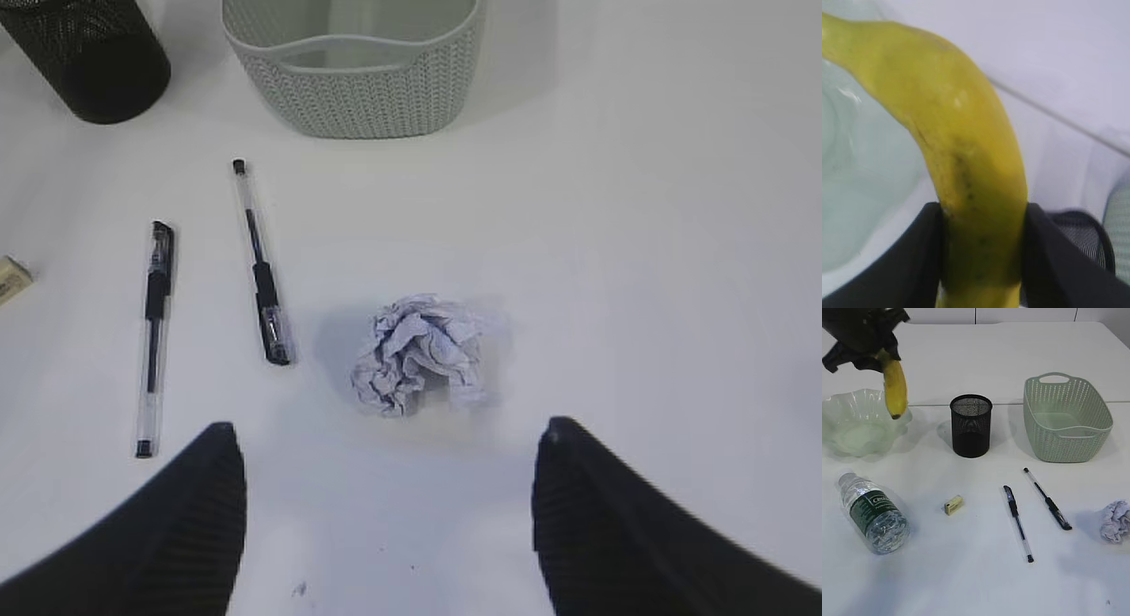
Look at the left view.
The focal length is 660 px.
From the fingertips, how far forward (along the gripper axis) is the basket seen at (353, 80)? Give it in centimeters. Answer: Roughly 28.9 centimeters.
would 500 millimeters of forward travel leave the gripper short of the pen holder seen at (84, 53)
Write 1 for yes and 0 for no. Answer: 0
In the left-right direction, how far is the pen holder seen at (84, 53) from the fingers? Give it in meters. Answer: 0.184 meters to the left.
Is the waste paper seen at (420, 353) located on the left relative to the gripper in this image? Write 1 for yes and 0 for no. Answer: 0
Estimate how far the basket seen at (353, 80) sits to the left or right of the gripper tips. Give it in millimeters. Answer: 12 millimeters to the left.
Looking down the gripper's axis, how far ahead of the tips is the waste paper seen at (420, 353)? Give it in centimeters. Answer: Roughly 19.1 centimeters.
